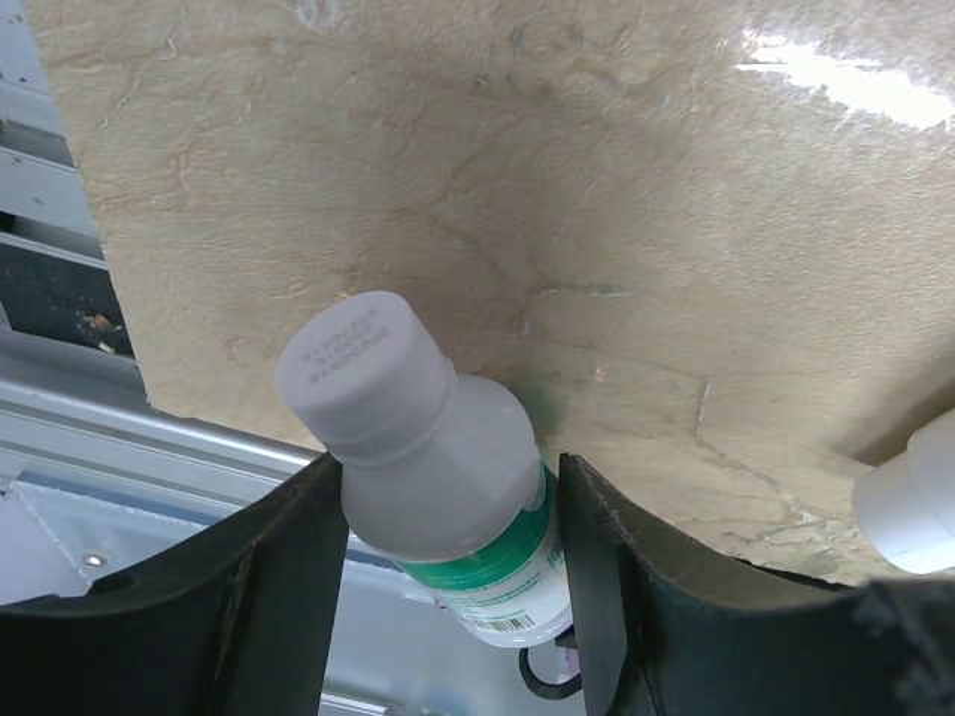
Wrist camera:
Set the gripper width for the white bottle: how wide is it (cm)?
4.4cm

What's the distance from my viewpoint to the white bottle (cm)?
11.3cm

